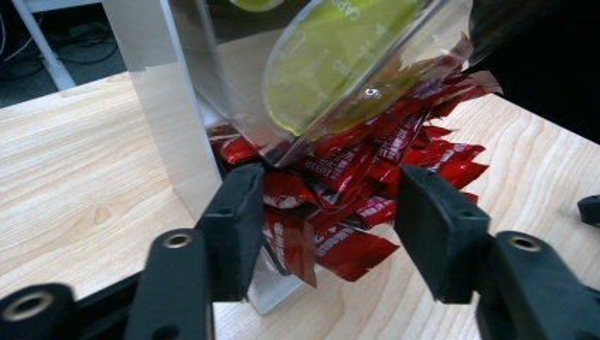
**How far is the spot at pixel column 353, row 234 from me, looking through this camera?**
Approximately 13 cm

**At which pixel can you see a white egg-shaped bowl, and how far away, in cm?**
No white egg-shaped bowl in view

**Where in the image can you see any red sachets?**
column 354, row 206

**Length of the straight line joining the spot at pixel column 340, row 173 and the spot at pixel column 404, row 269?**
Approximately 13 cm

